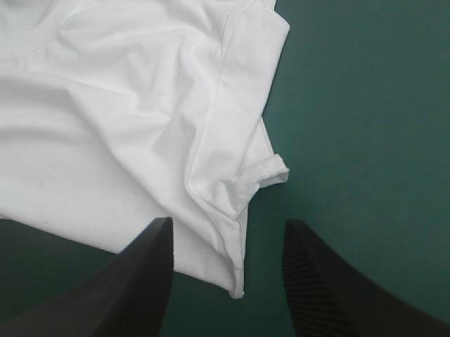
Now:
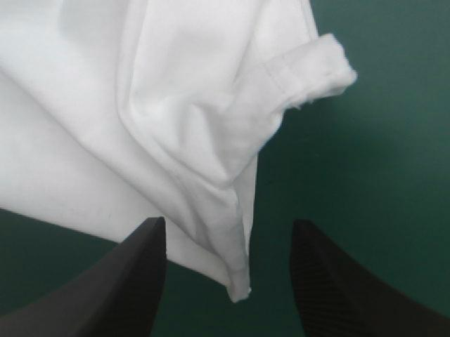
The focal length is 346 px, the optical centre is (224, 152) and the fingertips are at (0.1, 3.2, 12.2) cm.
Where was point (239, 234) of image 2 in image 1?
[240, 246]
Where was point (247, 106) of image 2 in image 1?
[244, 180]
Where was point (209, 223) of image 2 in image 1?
[226, 238]
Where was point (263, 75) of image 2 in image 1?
[251, 168]
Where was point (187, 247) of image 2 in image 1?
[207, 267]
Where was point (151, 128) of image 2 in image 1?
[198, 194]
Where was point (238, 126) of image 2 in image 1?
[241, 188]
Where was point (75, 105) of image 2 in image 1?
[158, 183]
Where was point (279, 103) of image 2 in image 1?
[258, 178]
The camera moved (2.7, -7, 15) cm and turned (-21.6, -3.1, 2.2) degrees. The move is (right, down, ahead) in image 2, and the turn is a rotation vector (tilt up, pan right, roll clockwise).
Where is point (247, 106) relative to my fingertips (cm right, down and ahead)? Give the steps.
Same point in image 1: (244, 180)
Lens distortion: small
With the camera's turn undone = (244, 180) rotated by (21.6, 3.1, -2.2) degrees = (263, 45)
Disparity in y = 45 - 106 = -61 px
Pixels from centre = 45 - 152 = -107 px
Depth = (focal length · move down - pixels from centre · move ahead) / disparity = (346 · (-7) - (-107) · 15) / (-61) = (-2422 - (-1605)) / (-61) = -817 / (-61) = 13.4 cm
Right of the camera = (x - centre x) · depth / focal length = (247 - 224) · 13.4 / 346 = 0.9 cm
Down from the camera = (y - centre y) · depth / focal length = (106 - 152) · 13.4 / 346 = -1.8 cm
From the fingertips = (right, down, depth) - fingertips = (0.9, -1.8, 13.4) - (0.1, 3.2, 12.2) = (0.8, -5.0, 1.2) cm
Would the fingertips close on that exact spot? no
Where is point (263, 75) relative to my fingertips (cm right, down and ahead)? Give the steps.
Same point in image 1: (251, 168)
Lens distortion: small
With the camera's turn undone = (251, 168) rotated by (21.6, 3.1, -2.2) degrees = (270, 31)
Disparity in y = 31 - 75 = -44 px
Pixels from centre = 31 - 152 = -121 px
Depth = (focal length · move down - pixels from centre · move ahead) / disparity = (346 · (-7) - (-121) · 15) / (-44) = (-2422 - (-1815)) / (-44) = -607 / (-44) = 13.8 cm
Right of the camera = (x - centre x) · depth / focal length = (263 - 224) · 13.8 / 346 = 1.6 cm
Down from the camera = (y - centre y) · depth / focal length = (75 - 152) · 13.8 / 346 = -3.1 cm
From the fingertips = (right, down, depth) - fingertips = (1.6, -3.1, 13.8) - (0.1, 3.2, 12.2) = (1.5, -6.3, 1.6) cm
Would the fingertips close on that exact spot? no
